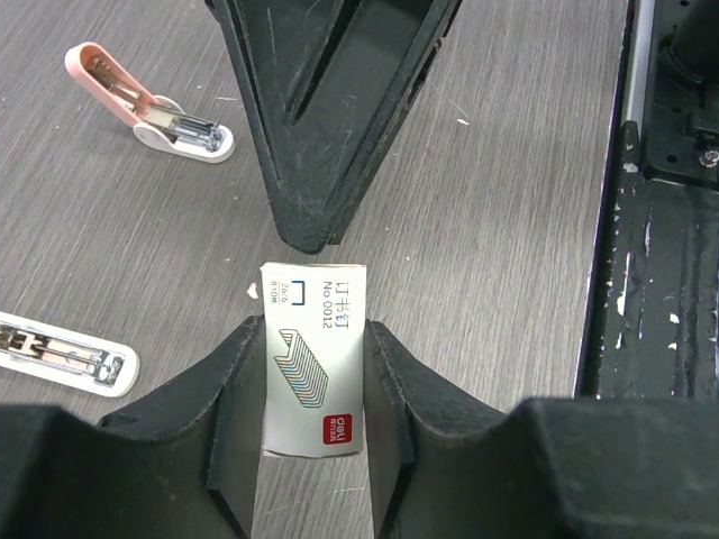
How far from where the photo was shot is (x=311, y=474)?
0.253m

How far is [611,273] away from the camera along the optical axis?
0.985ft

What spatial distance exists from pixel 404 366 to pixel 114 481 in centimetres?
7.0

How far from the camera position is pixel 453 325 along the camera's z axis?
0.286 meters

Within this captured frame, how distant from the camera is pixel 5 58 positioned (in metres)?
0.364

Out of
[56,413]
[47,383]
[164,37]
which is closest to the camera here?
[56,413]

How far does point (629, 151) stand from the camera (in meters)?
0.334

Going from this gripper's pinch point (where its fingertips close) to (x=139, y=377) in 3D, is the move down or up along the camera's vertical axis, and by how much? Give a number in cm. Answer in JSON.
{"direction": "down", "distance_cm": 4.4}

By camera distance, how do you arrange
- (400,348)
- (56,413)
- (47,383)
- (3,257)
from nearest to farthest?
(56,413)
(400,348)
(47,383)
(3,257)

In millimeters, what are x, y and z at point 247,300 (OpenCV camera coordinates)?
(-68, 19, 290)

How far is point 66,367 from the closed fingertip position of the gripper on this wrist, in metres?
0.186

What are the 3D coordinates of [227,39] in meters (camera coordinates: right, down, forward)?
(-0.034, -0.059, 0.123)

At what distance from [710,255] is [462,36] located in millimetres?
225

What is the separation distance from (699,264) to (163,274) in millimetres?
324

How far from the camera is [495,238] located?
1.011 ft

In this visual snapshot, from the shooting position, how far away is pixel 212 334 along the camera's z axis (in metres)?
0.281

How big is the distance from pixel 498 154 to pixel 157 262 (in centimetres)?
23.4

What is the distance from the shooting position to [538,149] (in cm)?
33.4

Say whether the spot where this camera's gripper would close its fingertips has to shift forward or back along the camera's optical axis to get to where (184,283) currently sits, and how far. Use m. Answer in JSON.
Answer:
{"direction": "forward", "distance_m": 0.145}

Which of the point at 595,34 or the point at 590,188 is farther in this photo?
the point at 595,34

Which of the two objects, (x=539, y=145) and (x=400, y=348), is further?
(x=539, y=145)

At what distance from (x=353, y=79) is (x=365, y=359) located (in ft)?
0.239

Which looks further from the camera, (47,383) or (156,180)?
(156,180)

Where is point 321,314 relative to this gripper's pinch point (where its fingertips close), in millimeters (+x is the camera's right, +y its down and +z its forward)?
(4, -6, -15)

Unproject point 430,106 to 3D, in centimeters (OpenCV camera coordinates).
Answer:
(4.9, -11.5, 34.8)

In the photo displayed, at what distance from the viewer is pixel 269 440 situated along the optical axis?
13.6 cm

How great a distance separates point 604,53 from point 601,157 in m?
0.093
